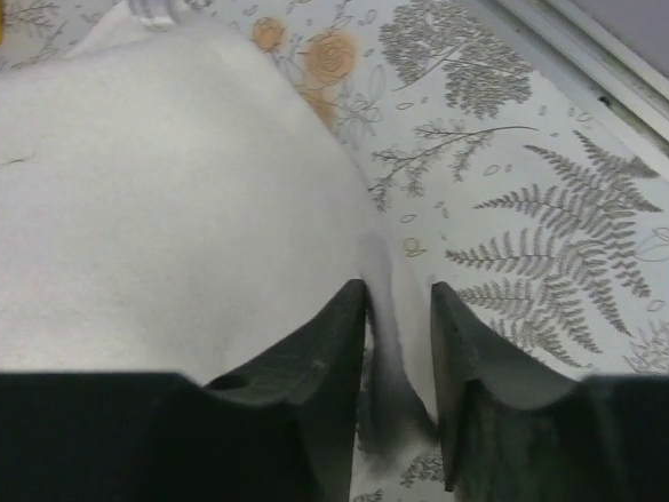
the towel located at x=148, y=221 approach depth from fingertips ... 82 mm.
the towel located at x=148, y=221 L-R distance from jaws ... Left 127 mm.
